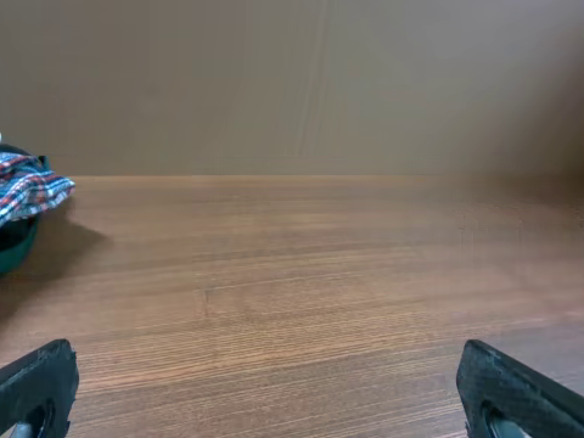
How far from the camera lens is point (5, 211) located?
1.032ft

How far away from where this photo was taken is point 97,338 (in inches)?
12.17

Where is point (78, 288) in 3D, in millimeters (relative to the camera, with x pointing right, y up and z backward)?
(-198, -65, -354)

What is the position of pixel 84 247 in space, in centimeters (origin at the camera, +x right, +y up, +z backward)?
(-22.3, -3.1, -41.1)

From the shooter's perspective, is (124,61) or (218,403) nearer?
(218,403)

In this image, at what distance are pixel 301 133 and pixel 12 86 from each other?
0.40m

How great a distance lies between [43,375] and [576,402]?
9.9 centimetres

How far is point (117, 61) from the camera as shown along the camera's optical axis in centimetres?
50.1

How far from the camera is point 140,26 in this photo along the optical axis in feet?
1.60

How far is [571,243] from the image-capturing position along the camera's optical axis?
587 millimetres

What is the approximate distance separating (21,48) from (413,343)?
1.814ft

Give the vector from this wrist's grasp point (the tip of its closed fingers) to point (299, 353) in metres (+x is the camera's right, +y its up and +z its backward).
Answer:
(0.012, -0.078, -0.234)

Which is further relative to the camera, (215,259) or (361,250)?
(361,250)

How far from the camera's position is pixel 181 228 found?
0.47 metres

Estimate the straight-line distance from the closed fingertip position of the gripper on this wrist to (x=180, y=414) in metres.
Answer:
0.21

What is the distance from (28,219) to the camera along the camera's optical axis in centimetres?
35.8

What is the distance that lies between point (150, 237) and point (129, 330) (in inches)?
5.72

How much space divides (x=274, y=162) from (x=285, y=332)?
359 mm

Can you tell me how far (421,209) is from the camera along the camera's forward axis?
0.62m

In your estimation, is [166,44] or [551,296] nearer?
[551,296]

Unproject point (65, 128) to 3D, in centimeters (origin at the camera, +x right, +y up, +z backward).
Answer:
(-31.1, 12.4, -52.2)

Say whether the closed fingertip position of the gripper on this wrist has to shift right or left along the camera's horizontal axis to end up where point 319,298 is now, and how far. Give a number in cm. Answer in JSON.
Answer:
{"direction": "right", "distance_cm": 3.3}

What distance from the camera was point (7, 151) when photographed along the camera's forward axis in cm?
38.2

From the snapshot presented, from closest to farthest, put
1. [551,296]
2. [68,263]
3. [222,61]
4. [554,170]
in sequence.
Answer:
[68,263] < [551,296] < [222,61] < [554,170]

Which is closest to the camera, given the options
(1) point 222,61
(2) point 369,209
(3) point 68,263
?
(3) point 68,263

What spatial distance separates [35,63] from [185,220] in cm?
27.2

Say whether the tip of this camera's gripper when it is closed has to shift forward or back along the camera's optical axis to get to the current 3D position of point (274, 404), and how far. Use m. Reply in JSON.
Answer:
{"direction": "forward", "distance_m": 0.188}
